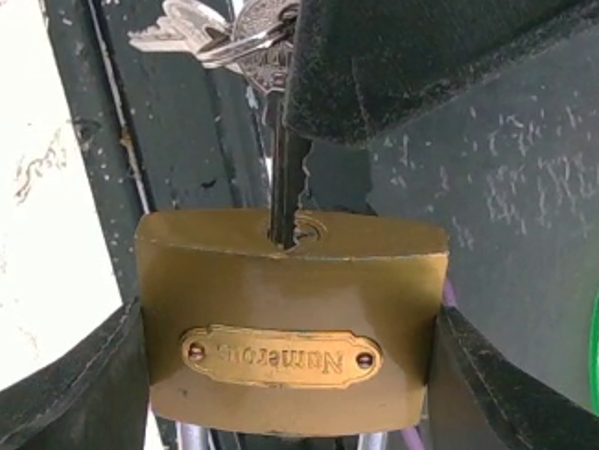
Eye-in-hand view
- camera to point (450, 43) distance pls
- About 89 millimetres
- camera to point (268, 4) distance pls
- About 126 millimetres
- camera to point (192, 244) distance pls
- About 128 millimetres
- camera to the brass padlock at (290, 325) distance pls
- About 133 millimetres
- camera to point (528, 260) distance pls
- About 489 millimetres
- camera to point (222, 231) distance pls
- About 132 millimetres
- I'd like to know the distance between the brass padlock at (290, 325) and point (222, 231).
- About 21 millimetres
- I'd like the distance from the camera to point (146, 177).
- About 344 millimetres
